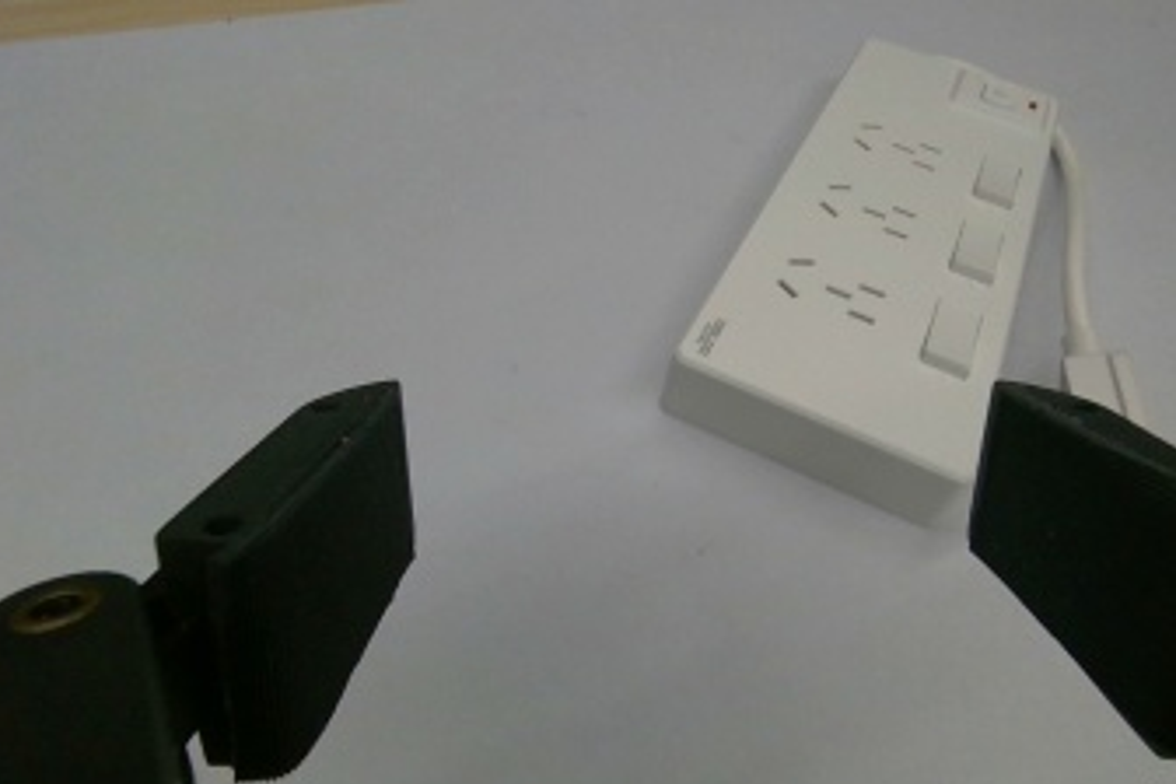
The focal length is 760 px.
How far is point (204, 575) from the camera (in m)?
0.07
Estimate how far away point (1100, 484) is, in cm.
8.3
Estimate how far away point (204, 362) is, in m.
0.22
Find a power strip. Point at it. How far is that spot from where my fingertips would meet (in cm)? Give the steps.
Where the fingertips would meet: at (709, 470), depth ≈ 11.4 cm
Power strip: at (841, 348), depth ≈ 21.7 cm
Ahead = object depth - fingertip depth = 21.7 - 11.4 = 10.3 cm
Right of the fingertips ≈ 4.7 cm
Down from the fingertips ≈ -2.8 cm
Distance = √(ahead² + right² + down²) = √(10.3² + 4.7² + (-2.8)²) = 11.7 cm
